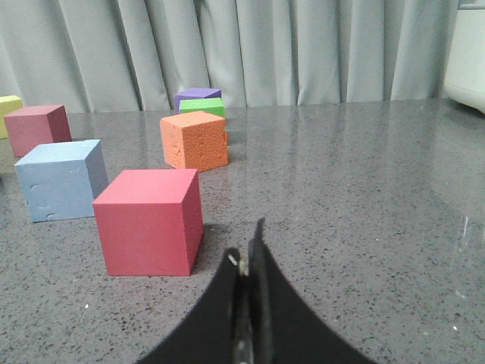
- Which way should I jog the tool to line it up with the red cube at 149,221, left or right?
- Confirmed: left.
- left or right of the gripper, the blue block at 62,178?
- Pretty sure it's left.
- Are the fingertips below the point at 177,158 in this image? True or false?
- True.
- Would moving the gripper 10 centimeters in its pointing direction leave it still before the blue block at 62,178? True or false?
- true
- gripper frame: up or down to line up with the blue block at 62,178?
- Move down.
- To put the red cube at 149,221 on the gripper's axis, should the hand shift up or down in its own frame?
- Shift down.
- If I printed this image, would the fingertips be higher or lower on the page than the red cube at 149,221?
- The fingertips are lower in the image.
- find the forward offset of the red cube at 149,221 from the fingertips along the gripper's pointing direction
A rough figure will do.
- 13 centimeters along the approach axis.
